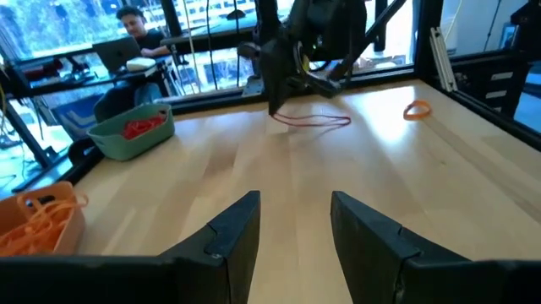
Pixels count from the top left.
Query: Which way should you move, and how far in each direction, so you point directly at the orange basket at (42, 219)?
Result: Pointing the fingers straight at the orange basket calls for a shift of 28.8 cm left and 12.9 cm down.
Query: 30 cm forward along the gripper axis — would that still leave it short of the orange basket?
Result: No
